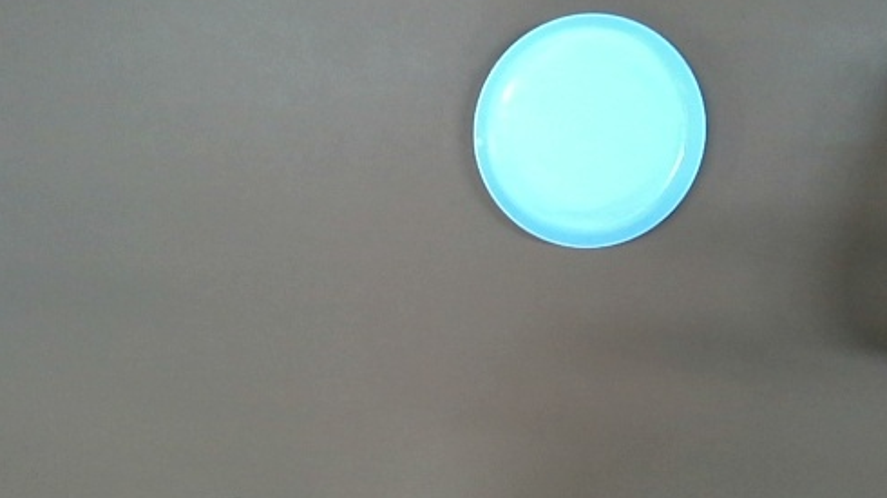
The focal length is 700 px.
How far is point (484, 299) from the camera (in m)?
0.62
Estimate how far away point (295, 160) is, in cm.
60.7
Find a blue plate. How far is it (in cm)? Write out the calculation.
Pixel: (591, 111)
Endpoints: (590, 15), (590, 247)
Apparent span = 247 - 15 = 232 px
Actual span ≈ 18.5 cm
Distance = focal length · actual span / apparent span = 700 · 18.5 / 232 = 55.8 cm
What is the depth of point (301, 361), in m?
0.65
